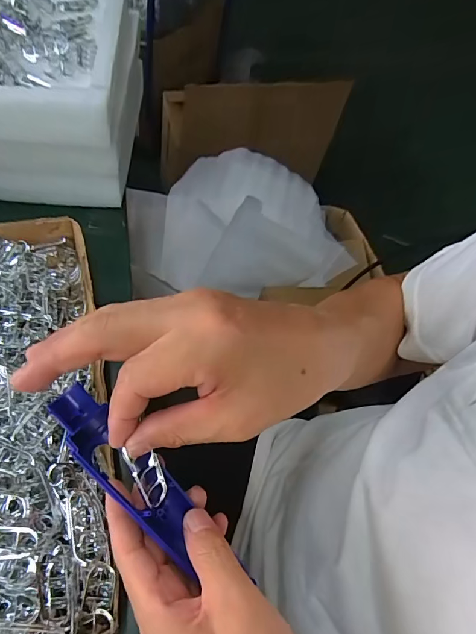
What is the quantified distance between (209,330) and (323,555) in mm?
238

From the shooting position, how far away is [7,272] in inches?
15.43

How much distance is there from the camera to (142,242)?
46.82 inches

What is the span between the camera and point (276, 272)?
2.726 ft

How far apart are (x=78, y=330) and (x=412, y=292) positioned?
0.291m

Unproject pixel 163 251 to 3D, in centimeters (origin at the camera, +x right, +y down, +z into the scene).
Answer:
(-23.7, -17.4, 123.0)

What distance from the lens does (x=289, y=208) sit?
1237mm

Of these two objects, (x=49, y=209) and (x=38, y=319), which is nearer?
(x=38, y=319)

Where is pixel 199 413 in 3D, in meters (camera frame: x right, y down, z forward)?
(-0.021, 0.051, 0.201)

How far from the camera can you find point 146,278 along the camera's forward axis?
928 mm

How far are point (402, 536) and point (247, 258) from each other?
0.580m

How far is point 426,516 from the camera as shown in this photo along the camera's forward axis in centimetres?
28.2

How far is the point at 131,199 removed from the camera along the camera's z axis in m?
1.143

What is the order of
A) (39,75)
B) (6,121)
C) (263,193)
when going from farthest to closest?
(263,193), (39,75), (6,121)

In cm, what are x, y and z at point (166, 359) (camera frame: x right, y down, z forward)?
(-3.5, 2.1, 18.5)

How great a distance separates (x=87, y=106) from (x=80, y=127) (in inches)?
0.88

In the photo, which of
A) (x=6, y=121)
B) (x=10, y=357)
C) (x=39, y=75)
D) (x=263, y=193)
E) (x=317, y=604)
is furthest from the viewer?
(x=263, y=193)

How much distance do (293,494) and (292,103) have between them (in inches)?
59.12

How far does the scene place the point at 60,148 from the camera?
0.473 m

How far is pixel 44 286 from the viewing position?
399 mm

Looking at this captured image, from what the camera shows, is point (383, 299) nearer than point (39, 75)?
Yes

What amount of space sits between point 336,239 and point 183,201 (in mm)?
434

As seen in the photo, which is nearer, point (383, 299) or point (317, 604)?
point (317, 604)
